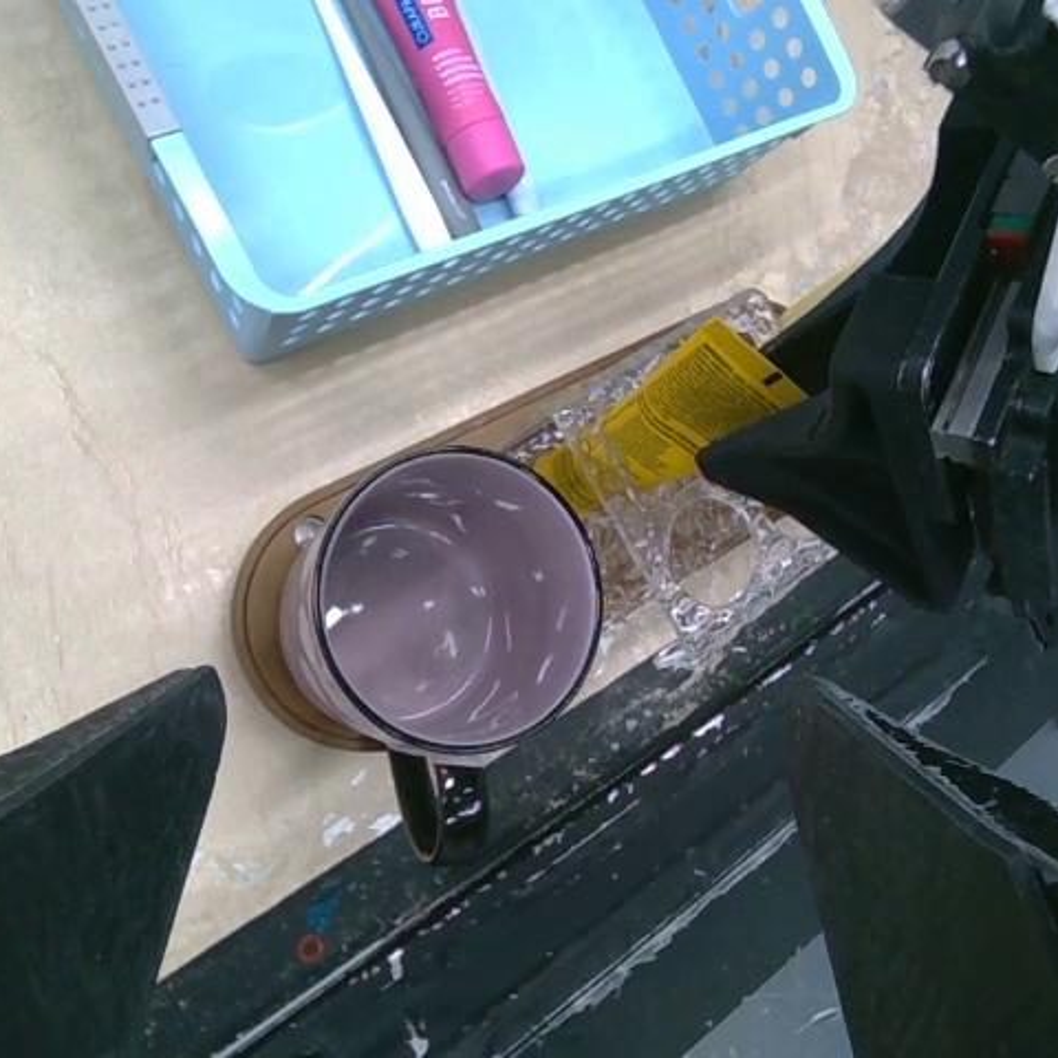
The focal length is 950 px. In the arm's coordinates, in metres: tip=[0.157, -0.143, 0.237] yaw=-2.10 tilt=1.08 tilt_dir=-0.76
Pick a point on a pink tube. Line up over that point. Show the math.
Pink tube: at (492, 144)
Where the gripper would land: (335, 700)
Offset right in the image ≈ 0.069 m
Offset up in the image ≈ 0.231 m
Image right, in the arm's axes = (cos(yaw), sin(yaw)) = (cos(-2.10), sin(-2.10)) = (-0.505, -0.863)
Image up, in the arm's axes = (-sin(yaw), cos(yaw)) = (0.863, -0.505)
Move = offset right · image right + offset up · image up = 0.069 · (-0.505, -0.863) + 0.231 · (0.863, -0.505) = (0.165, -0.176) m
New position = tip + move = (0.157, -0.143) + (0.165, -0.176) = (0.322, -0.319) m
Distance to move = √(0.165² + (-0.176)²) = 0.241 m
Already lined up (within 0.02 m)? 0.241 ≥ 0.02, so no
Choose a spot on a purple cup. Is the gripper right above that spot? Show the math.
Purple cup: at (441, 594)
Where the gripper would land: (335, 700)
Offset right in the image ≈ 0.052 m
Offset up in the image ≈ 0.041 m
Image right, in the arm's axes = (cos(yaw), sin(yaw)) = (cos(-2.10), sin(-2.10)) = (-0.505, -0.863)
Image up, in the arm's axes = (-sin(yaw), cos(yaw)) = (0.863, -0.505)
Move = offset right · image right + offset up · image up = 0.052 · (-0.505, -0.863) + 0.041 · (0.863, -0.505) = (0.009, -0.066) m
New position = tip + move = (0.157, -0.143) + (0.009, -0.066) = (0.166, -0.209) m
Distance to move = √(0.009² + (-0.066)²) = 0.067 m
Lined up (within 0.02 m)? 0.067 ≥ 0.02, so no
